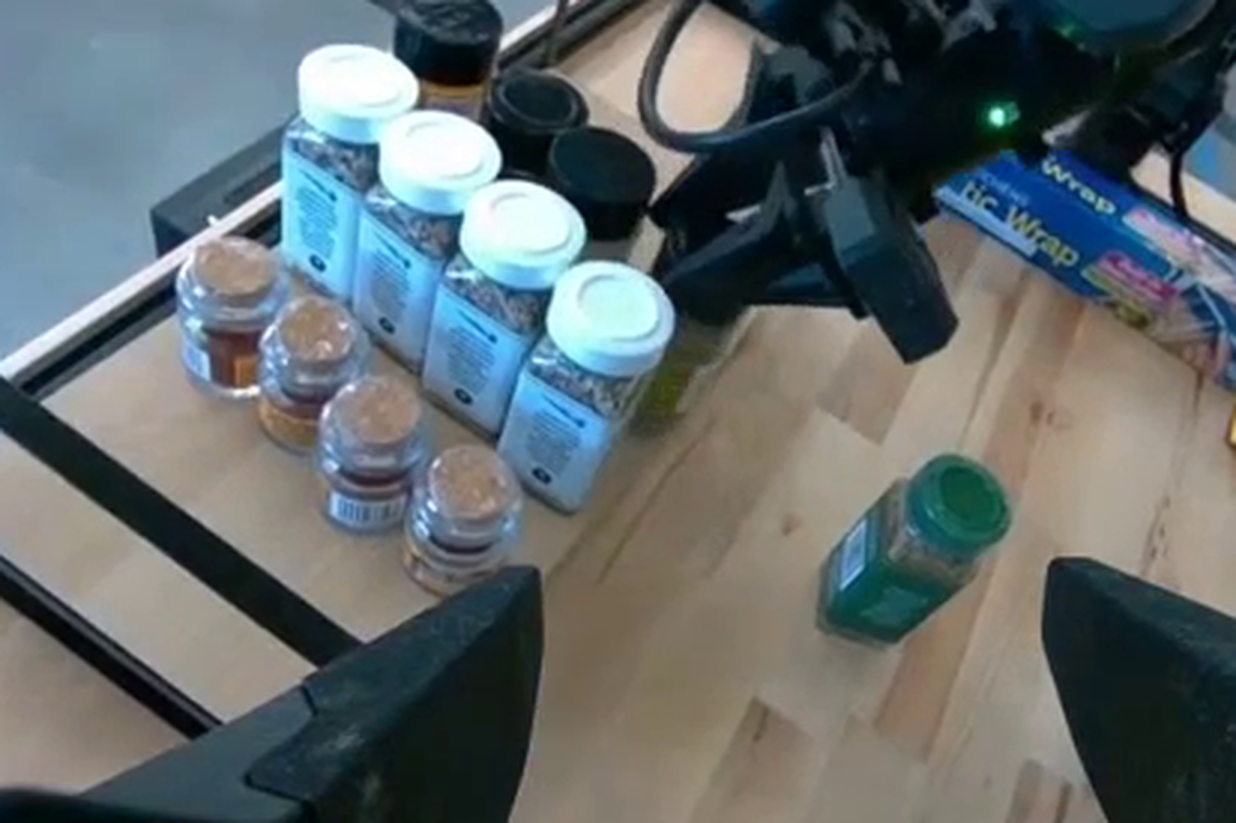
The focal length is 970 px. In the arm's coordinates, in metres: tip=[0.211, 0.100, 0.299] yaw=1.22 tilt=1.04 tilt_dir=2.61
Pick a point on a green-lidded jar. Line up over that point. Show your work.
Green-lidded jar: at (905, 561)
Going straight down, the gripper lands: below the image
Gap right in the image ~ 0.156 m
Gap up in the image ~ 0.165 m
Image right, in the arm's axes = (cos(yaw), sin(yaw)) = (cos(1.22), sin(1.22)) = (0.344, 0.939)
Image up, in the arm's axes = (-sin(yaw), cos(yaw)) = (-0.939, 0.344)
Move = gap right * image right + gap up * image up = 0.156 * (0.344, 0.939) + 0.165 * (-0.939, 0.344) = (-0.101, 0.203) m
New position = tip + move = (0.211, 0.100) + (-0.101, 0.203) = (0.110, 0.303) m
Length of the move = sqrt((-0.101)**2 + 0.203**2) = 0.227 m
Lined up before moving (within 0.02 m)? 0.227 >= 0.02, so no
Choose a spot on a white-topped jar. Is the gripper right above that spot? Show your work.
White-topped jar: at (525, 234)
Going straight down, the gripper lands: below the image
Gap right in the image ~ -0.029 m
Gap up in the image ~ 0.223 m
Image right, in the arm's axes = (cos(yaw), sin(yaw)) = (cos(1.22), sin(1.22)) = (0.344, 0.939)
Image up, in the arm's axes = (-sin(yaw), cos(yaw)) = (-0.939, 0.344)
Move = gap right * image right + gap up * image up = -0.029 * (0.344, 0.939) + 0.223 * (-0.939, 0.344) = (-0.219, 0.049) m
New position = tip + move = (0.211, 0.100) + (-0.219, 0.049) = (-0.008, 0.149) m
Length of the move = sqrt((-0.219)**2 + 0.049**2) = 0.224 m
Lined up (within 0.02 m)? 0.224 >= 0.02, so no
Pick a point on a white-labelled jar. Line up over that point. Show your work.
White-labelled jar: at (612, 315)
Going straight down, the gripper lands: below the image
Gap right in the image ~ 0.005 m
Gap up in the image ~ 0.192 m
Image right, in the arm's axes = (cos(yaw), sin(yaw)) = (cos(1.22), sin(1.22)) = (0.344, 0.939)
Image up, in the arm's axes = (-sin(yaw), cos(yaw)) = (-0.939, 0.344)
Move = gap right * image right + gap up * image up = 0.005 * (0.344, 0.939) + 0.192 * (-0.939, 0.344) = (-0.179, 0.071) m
New position = tip + move = (0.211, 0.100) + (-0.179, 0.071) = (0.032, 0.171) m
Length of the move = sqrt((-0.179)**2 + 0.071**2) = 0.193 m
Lined up before moving (within 0.02 m)? 0.193 >= 0.02, so no
